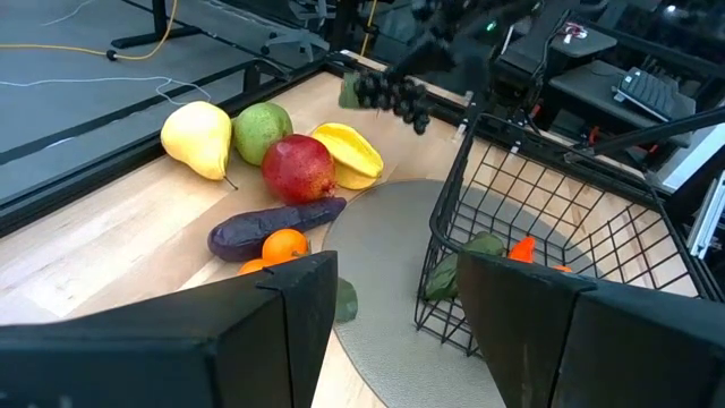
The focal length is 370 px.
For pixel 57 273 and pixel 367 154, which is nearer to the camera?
pixel 57 273

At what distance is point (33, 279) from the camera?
0.299 meters

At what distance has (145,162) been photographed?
45.2 centimetres

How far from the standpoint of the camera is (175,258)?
0.357 meters

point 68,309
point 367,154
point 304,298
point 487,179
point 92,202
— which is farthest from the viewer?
point 487,179

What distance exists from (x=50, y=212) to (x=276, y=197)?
0.729ft

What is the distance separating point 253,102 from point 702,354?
2.205 feet

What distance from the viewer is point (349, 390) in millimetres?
304

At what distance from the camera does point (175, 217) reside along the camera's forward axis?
15.74 inches

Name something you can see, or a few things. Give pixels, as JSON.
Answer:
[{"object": "grapes", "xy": [391, 93]}]

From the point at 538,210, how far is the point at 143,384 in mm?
607

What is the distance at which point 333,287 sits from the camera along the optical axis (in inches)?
3.86

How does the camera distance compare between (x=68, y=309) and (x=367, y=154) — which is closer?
(x=68, y=309)

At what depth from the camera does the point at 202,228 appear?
398 millimetres

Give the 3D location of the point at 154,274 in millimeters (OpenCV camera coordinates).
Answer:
(-195, 61, 336)

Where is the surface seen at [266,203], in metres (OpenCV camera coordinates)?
(-0.123, -0.006, 0.454)

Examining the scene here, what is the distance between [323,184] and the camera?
1.419 ft

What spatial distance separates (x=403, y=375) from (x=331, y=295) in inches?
10.45
